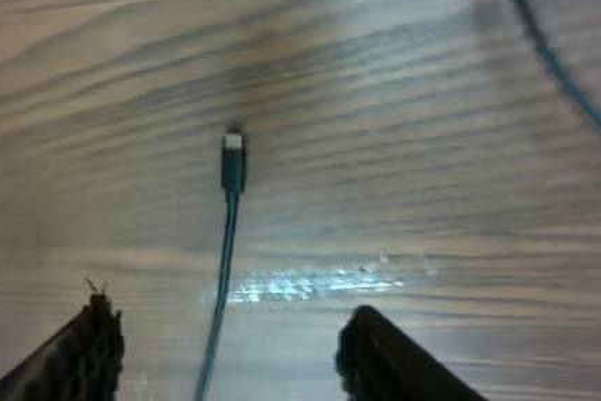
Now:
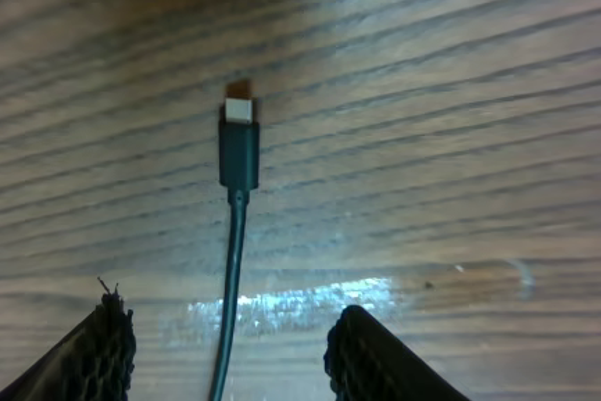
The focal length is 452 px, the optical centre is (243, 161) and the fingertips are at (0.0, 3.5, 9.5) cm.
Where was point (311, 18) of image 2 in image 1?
[280, 87]
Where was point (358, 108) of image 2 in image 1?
[309, 144]
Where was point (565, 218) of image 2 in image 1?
[452, 226]
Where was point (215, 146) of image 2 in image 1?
[219, 164]
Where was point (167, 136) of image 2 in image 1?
[188, 156]
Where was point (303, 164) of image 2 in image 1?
[274, 179]
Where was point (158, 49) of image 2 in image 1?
[184, 102]
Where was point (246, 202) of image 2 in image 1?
[237, 202]
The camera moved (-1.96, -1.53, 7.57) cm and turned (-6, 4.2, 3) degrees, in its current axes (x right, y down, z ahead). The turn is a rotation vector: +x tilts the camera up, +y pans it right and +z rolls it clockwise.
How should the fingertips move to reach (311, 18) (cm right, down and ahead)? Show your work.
In image 1: (280, 87)
Lens distortion: small
Without the rotation = (280, 87) rotated by (6, -4.2, -3) degrees = (242, 37)
Shift in x = 242 - 311 = -69 px
Pixels from centre = 242 - 243 = -1 px
Depth = (focal length * move right - pixels from centre * move ahead) / shift = (452 * (-1.96) - (-1) * 7.57) / (-69) = (-885.92 - (-7.57)) / (-69) = -878.35 / (-69) = 12.7 cm
Right of the camera = (x - centre x) * depth / focal length = (311 - 243) * 12.7 / 452 = 1.9 cm
Down from the camera = (y - centre y) * depth / focal length = (18 - 161) * 12.7 / 452 = -4.0 cm
Offset = (right, down, depth) - fingertips = (1.9, -4.0, 12.7) - (0.0, 3.5, 9.5) = (1.9, -7.5, 3.2) cm
Between the fingers? no
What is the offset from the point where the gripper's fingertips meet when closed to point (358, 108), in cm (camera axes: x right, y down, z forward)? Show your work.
In image 1: (309, 144)
Lens distortion: small
Without the rotation = (309, 144) rotated by (6, -4.2, -3) degrees = (274, 94)
Shift in x = 274 - 358 = -84 px
Pixels from centre = 274 - 243 = 31 px
Depth = (focal length * move right - pixels from centre * move ahead) / shift = (452 * (-1.96) - 31 * 7.57) / (-84) = (-885.92 - 234.67) / (-84) = -1120.59 / (-84) = 13.3 cm
Right of the camera = (x - centre x) * depth / focal length = (358 - 243) * 13.3 / 452 = 3.4 cm
Down from the camera = (y - centre y) * depth / focal length = (108 - 161) * 13.3 / 452 = -1.6 cm
Offset = (right, down, depth) - fingertips = (3.4, -1.6, 13.3) - (0.0, 3.5, 9.5) = (3.4, -5.1, 3.8) cm
Between the fingers? no
